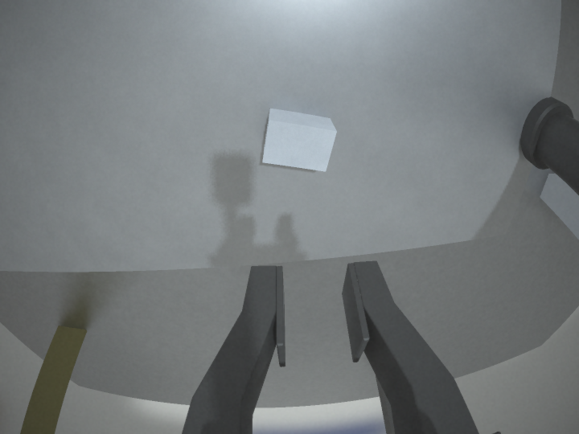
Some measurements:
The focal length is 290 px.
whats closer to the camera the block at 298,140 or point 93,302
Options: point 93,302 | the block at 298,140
the block at 298,140
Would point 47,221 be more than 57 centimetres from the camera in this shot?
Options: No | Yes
No
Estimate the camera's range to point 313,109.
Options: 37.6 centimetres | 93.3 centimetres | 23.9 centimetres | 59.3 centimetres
23.9 centimetres
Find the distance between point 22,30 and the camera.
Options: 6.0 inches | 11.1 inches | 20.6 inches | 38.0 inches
6.0 inches
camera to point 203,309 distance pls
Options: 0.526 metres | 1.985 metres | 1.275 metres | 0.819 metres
1.985 metres
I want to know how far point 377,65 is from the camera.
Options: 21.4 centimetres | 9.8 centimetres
21.4 centimetres
